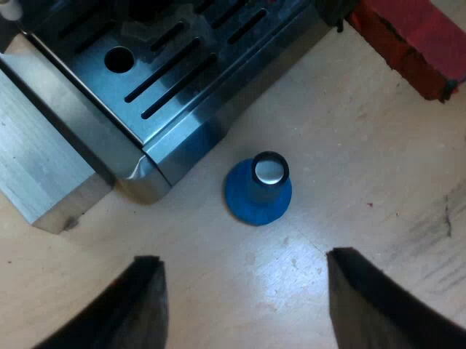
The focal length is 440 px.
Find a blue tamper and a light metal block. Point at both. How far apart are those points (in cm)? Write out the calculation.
Blue tamper: pixel (258, 190), depth ≈ 27.9 cm
Light metal block: pixel (44, 167), depth ≈ 27.9 cm
Gap in the image plane ≈ 13.6 cm
Depth gap = 27.9 - 27.9 = 0.0 cm
Total distance = sqrt(gap in the image plane^2 + depth gap^2) = sqrt(13.6^2 + 0.0^2) = 13.6 cm
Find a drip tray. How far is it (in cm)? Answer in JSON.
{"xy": [167, 80], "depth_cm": 29.3}
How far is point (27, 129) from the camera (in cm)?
28.4
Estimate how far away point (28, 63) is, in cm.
29.0
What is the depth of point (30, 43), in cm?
29.1
